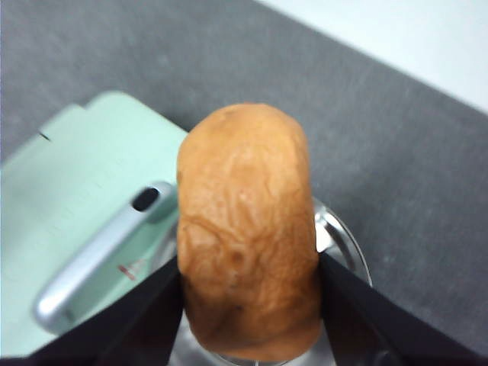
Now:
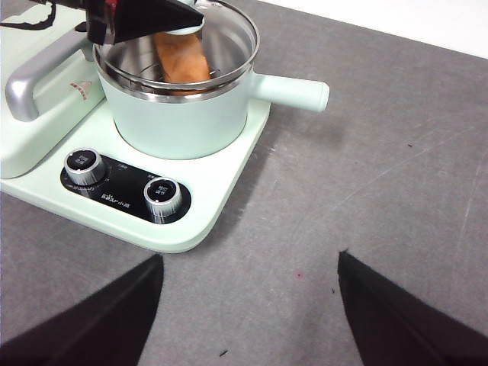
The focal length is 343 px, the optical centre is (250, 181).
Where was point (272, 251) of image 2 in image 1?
out of view
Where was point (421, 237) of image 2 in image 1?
out of view
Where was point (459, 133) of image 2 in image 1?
out of view
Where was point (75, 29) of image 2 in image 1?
[133, 204]
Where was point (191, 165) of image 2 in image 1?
out of view
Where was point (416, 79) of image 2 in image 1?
out of view
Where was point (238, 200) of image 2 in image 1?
out of view
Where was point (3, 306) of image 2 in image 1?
out of view
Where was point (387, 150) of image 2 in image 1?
out of view
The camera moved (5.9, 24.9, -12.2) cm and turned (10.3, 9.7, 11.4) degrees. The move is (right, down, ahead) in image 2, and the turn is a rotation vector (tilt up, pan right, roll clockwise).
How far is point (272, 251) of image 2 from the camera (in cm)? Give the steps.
In image 1: out of view, so can't triangulate
Depth by eye ≈ 37.1 cm
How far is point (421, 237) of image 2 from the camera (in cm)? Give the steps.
In image 1: out of view, so can't triangulate
Depth by eye ≈ 39.5 cm
